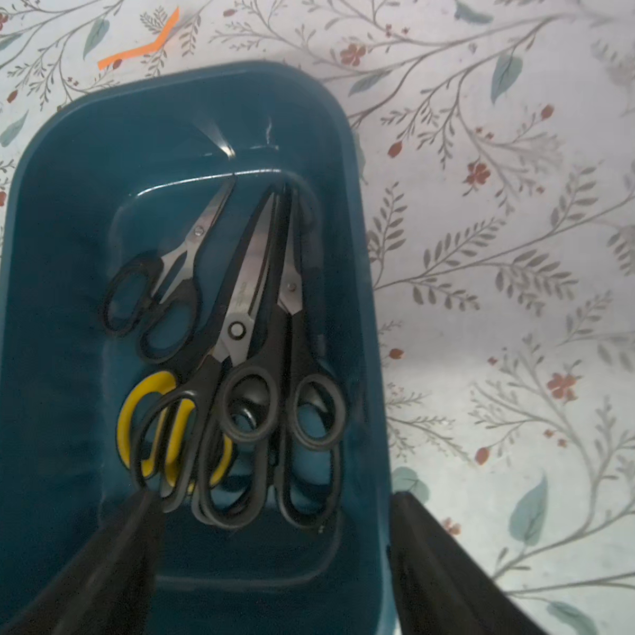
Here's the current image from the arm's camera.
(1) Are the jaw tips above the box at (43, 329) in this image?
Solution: No
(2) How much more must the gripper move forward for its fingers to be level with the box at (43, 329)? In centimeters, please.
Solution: Roughly 10 centimeters
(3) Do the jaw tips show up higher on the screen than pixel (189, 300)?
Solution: No
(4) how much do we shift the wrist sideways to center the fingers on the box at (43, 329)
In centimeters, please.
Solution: Left 12 centimeters
